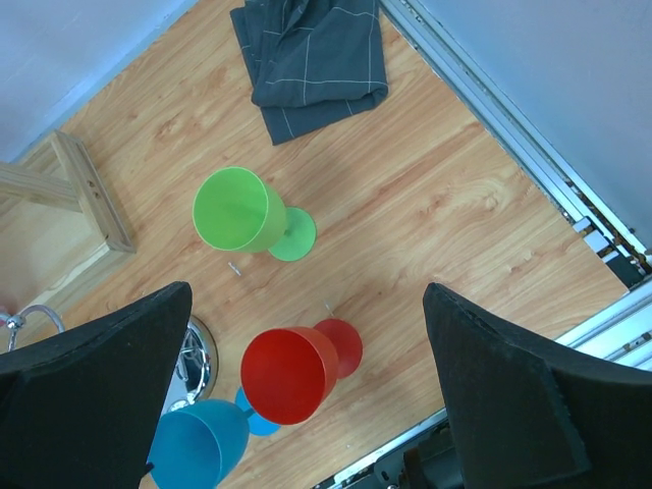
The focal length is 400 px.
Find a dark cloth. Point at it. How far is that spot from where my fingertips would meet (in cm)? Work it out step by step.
Where the fingertips would meet: pixel (305, 294), depth ~ 14.9 cm
Dark cloth: pixel (311, 51), depth ~ 51.6 cm
Forward = object depth - fingertip depth = 51.6 - 14.9 = 36.7 cm
Right of the fingertips ~ -0.9 cm
Down from the fingertips ~ -26.8 cm
Straight-line distance = sqrt(forward**2 + right**2 + down**2) = sqrt(36.7**2 + (-0.9)**2 + (-26.8)**2) = 45.5 cm
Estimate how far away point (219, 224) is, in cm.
42.3
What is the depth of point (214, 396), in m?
0.545
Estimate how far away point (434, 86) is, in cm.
51.3
